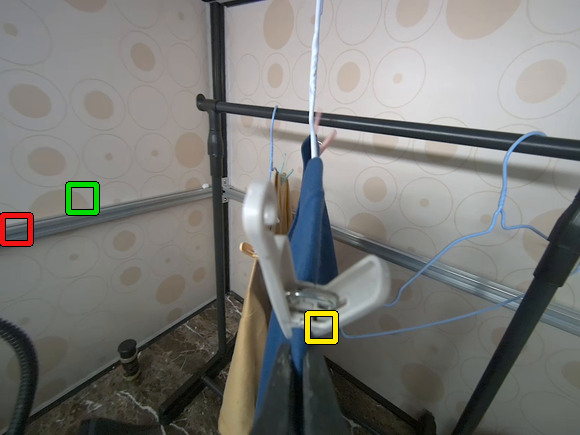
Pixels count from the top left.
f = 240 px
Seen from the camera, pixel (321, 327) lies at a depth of 0.08 m.
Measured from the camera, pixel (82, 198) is 0.61 m away.
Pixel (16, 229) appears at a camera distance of 0.52 m.
